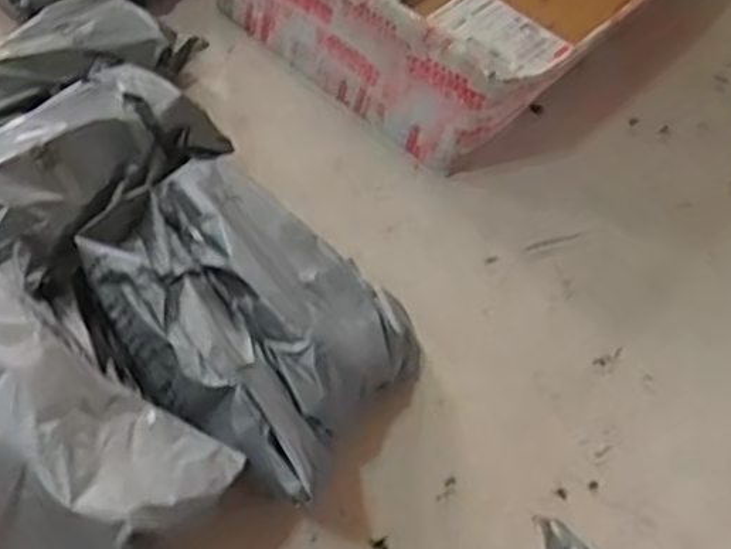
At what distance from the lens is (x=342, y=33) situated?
817mm

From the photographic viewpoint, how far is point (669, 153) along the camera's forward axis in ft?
2.929

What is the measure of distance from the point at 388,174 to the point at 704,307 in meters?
0.293

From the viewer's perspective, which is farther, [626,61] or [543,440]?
[626,61]

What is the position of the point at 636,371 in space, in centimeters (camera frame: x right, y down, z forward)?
(21.8, 7.9, 76.3)

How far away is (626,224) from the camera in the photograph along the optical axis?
0.829m

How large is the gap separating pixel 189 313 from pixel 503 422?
0.279 metres

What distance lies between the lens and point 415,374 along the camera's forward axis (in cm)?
72.2

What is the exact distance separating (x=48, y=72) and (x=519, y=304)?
0.473m

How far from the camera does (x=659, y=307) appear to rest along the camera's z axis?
0.791 meters

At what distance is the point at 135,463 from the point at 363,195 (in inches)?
14.71

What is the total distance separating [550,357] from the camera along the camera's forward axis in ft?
2.486

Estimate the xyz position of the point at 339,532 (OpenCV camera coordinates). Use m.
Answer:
(-0.022, 0.192, 0.652)

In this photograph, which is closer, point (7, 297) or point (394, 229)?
point (7, 297)

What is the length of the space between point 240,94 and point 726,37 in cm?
52.1

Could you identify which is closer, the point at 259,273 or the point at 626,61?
the point at 259,273

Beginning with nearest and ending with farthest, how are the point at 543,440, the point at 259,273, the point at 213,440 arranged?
the point at 213,440
the point at 259,273
the point at 543,440

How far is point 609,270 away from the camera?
0.804 metres

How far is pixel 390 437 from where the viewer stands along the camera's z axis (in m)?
0.698

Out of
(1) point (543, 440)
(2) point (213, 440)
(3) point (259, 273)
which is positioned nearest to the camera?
(2) point (213, 440)

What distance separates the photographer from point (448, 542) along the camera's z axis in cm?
66.4

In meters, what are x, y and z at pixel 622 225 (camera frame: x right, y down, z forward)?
(0.226, -0.046, 0.828)

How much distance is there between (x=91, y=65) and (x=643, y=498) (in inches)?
22.99
